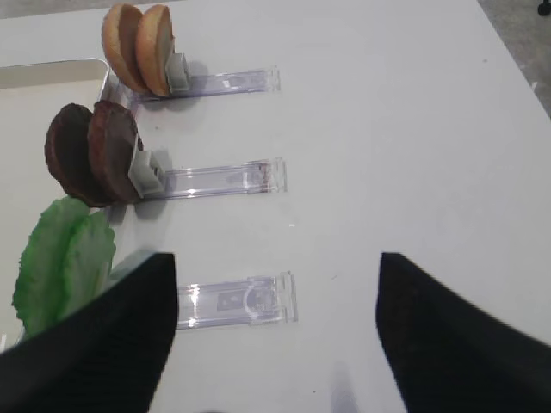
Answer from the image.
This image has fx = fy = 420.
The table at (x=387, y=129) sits 17.3 in from the camera.
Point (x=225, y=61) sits 20.8 in from the camera.
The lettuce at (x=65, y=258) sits 10.0 in from the camera.
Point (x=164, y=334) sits 4.3 in from the camera.
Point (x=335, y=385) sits 11.6 in from the camera.
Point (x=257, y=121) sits 18.2 in from the camera.
